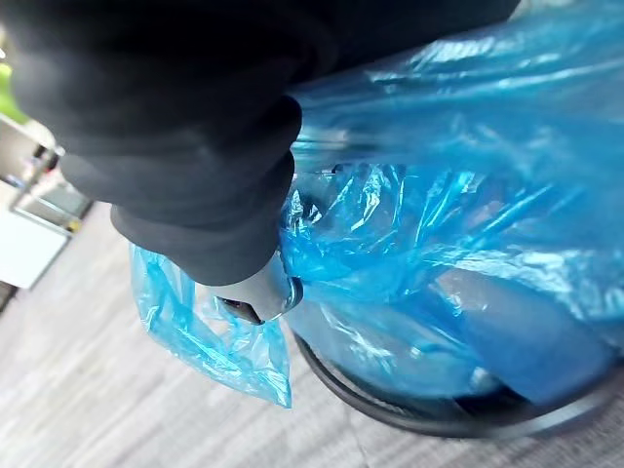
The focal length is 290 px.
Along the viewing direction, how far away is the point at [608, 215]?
0.11 m
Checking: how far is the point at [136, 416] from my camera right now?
0.85 m
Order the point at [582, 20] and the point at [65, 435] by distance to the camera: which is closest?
the point at [582, 20]
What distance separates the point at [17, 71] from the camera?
0.08 m
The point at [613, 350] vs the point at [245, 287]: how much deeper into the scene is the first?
0.02 m
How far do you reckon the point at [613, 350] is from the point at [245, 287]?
0.16 m
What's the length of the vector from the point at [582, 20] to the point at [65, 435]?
1.48 m
